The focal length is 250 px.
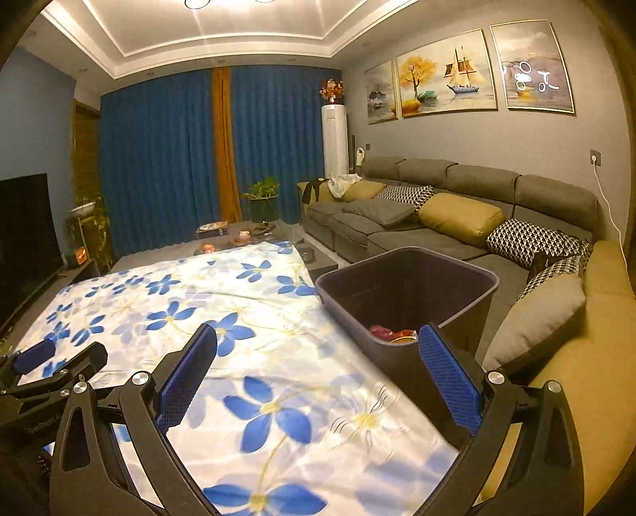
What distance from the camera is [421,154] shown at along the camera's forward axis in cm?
212.8

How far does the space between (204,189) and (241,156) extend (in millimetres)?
641

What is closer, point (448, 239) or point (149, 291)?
point (149, 291)

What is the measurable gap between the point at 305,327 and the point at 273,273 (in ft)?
0.672

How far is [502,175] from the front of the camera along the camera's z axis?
4.119 ft

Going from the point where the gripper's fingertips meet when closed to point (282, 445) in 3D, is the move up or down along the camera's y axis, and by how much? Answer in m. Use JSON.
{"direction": "down", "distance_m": 0.135}

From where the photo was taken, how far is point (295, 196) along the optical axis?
3.358 m

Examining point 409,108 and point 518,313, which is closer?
point 518,313

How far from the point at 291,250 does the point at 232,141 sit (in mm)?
2812

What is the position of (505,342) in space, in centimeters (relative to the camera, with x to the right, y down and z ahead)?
(40.8, 17.8, 39.3)

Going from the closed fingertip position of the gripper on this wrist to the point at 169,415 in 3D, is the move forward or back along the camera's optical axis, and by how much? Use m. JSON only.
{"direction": "back", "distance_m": 0.072}

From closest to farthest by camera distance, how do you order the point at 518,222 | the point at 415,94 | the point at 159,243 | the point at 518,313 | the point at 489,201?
the point at 518,313, the point at 518,222, the point at 489,201, the point at 415,94, the point at 159,243

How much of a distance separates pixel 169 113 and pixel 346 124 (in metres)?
2.404

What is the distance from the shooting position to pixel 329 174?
3.269 meters

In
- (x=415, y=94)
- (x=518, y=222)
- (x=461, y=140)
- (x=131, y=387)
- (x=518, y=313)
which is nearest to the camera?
(x=131, y=387)

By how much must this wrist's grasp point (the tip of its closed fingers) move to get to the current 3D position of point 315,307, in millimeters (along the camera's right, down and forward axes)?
(-4, 40, 268)

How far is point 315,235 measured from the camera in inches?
103.66

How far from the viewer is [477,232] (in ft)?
4.080

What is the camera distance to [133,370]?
0.248 m

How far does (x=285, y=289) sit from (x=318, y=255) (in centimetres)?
79.8

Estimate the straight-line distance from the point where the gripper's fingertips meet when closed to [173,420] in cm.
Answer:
8.8

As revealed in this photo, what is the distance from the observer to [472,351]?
12.24 inches

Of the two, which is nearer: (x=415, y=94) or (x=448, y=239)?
(x=448, y=239)

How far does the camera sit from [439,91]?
5.364 ft

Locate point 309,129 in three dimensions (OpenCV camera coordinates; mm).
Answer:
(-106, -1833, 3094)

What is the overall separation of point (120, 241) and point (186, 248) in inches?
43.02

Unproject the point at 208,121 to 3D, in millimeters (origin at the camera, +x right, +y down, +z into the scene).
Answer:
(-1393, -1786, 2568)
